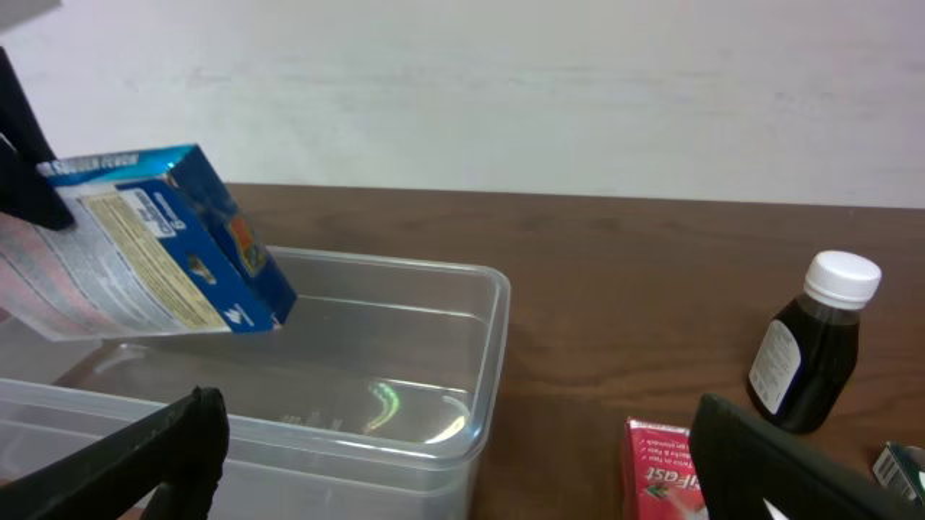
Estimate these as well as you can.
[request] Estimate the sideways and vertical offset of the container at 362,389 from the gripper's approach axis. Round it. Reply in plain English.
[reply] Aligning the claw with the container at 362,389 in the tool frame takes 7 centimetres to the left and 15 centimetres down.
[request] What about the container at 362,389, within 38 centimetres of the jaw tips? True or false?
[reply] True
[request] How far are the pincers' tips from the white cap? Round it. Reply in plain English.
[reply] The distance from the fingertips to the white cap is 25 centimetres.
